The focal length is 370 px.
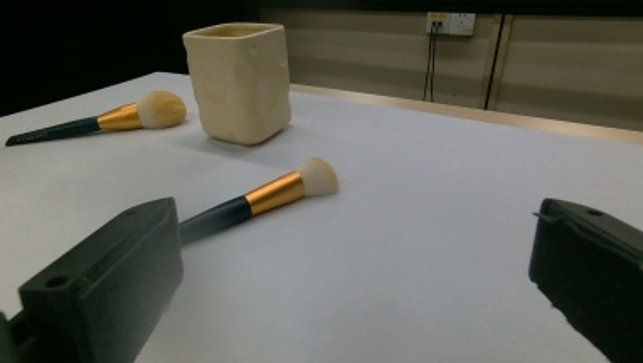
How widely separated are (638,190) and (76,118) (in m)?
0.61

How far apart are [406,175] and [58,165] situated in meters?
0.34

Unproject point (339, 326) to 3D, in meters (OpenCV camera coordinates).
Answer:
(0.009, 0.076, 0.189)

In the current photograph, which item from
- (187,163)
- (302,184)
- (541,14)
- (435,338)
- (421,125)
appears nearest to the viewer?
(435,338)

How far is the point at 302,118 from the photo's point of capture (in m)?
0.44

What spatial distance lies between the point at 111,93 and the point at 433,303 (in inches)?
23.06

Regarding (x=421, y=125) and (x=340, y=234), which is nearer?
(x=340, y=234)

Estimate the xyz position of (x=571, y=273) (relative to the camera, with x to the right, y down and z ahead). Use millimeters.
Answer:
(54, 20, 78)

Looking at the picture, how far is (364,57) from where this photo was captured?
1.58m

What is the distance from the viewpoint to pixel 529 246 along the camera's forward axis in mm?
232

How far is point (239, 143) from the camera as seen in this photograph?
380mm

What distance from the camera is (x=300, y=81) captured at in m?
1.79

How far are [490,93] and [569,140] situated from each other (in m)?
1.17

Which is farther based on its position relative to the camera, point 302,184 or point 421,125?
point 421,125

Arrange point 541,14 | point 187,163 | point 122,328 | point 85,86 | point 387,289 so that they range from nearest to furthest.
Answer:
1. point 122,328
2. point 387,289
3. point 187,163
4. point 541,14
5. point 85,86

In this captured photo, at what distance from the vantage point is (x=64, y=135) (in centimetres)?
42.0

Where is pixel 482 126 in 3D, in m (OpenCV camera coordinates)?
(0.174, -0.059, 0.394)

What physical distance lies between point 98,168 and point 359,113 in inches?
11.29

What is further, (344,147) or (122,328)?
(344,147)

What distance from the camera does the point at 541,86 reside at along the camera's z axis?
1.32 m

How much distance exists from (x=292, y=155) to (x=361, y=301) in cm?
18.8

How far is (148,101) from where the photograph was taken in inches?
16.65

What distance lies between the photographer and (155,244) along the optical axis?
0.08m
